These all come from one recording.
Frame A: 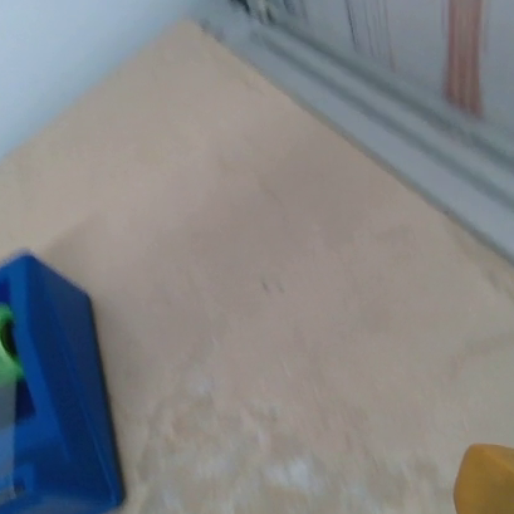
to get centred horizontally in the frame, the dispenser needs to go right.
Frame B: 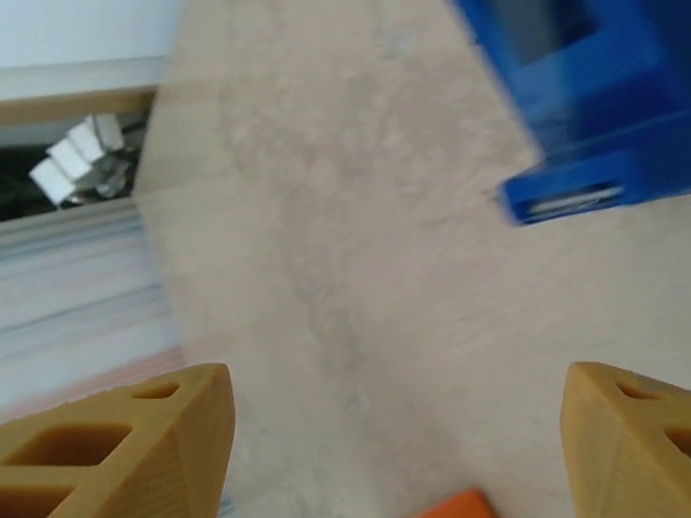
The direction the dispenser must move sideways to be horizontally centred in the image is left.
